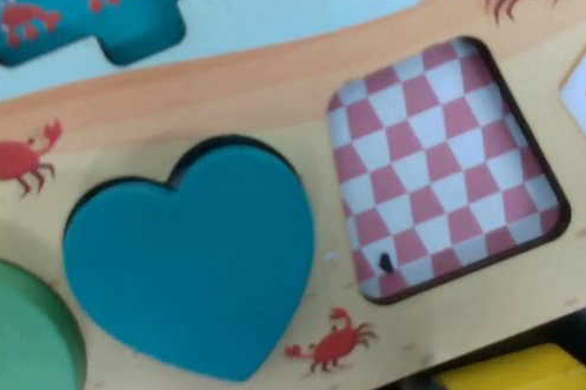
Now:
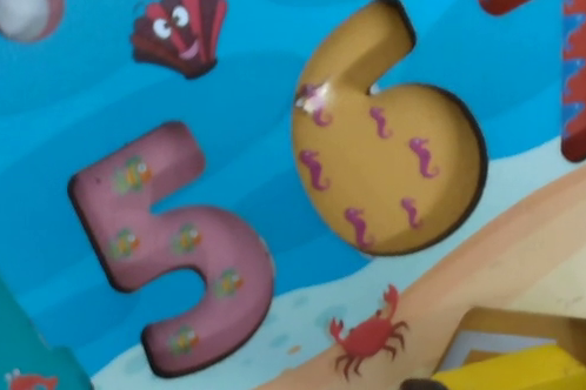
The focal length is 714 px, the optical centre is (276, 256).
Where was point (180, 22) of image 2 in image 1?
out of view
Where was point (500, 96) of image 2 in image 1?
out of view
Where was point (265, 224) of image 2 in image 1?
out of view
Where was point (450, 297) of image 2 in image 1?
out of view
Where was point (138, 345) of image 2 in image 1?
out of view
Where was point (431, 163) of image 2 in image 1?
out of view
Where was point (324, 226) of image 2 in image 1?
out of view
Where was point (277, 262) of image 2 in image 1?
out of view
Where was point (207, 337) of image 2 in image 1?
out of view
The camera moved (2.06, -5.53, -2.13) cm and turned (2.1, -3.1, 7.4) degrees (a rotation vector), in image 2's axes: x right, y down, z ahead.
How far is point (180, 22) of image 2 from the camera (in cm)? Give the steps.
In image 1: out of view, so can't triangulate
Estimated depth ≈ 11.1 cm
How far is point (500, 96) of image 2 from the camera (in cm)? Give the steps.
In image 1: out of view, so can't triangulate
Estimated depth ≈ 11.7 cm
